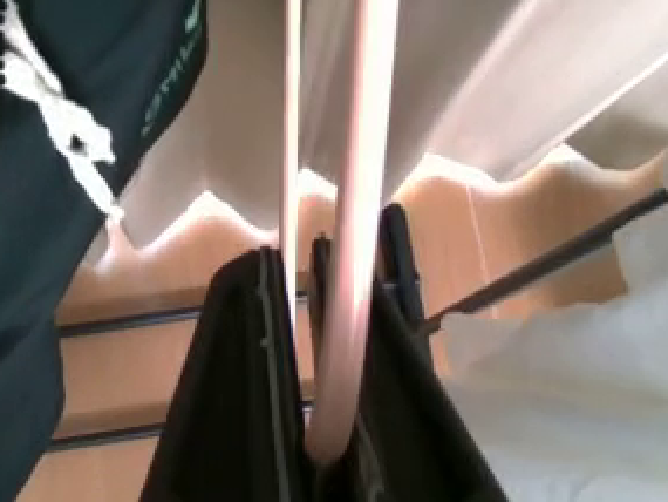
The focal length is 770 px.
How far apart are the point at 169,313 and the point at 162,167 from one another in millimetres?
325

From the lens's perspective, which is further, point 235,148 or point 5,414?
point 235,148

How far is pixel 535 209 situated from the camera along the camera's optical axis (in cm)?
132.3

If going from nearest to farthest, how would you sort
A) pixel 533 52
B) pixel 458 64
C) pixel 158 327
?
pixel 458 64 → pixel 533 52 → pixel 158 327

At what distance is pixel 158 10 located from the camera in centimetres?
33.3

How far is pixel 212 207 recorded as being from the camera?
123.0cm

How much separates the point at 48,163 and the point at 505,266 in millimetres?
1050

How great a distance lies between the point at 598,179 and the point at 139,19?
1153 millimetres

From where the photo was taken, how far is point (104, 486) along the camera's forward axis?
3.605ft

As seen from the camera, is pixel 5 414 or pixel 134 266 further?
pixel 134 266

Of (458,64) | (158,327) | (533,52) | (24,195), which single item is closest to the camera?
(24,195)

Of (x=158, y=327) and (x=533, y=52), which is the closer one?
(x=533, y=52)

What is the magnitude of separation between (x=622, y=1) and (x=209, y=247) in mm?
669

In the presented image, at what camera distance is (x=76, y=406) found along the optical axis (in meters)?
1.121

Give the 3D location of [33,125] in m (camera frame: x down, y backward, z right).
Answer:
(-0.049, -0.287, -0.115)

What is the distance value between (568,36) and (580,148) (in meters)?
0.415

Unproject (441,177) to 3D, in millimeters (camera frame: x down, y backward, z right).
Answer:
(-120, -1313, 172)

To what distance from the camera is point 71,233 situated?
371mm

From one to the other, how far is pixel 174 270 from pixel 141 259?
56 millimetres

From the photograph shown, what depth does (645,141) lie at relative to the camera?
1.227 meters

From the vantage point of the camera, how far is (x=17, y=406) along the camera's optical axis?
1.565ft

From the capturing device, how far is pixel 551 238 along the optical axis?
4.294 feet

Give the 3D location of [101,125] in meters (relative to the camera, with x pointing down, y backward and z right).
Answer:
(-0.056, -0.335, -0.103)
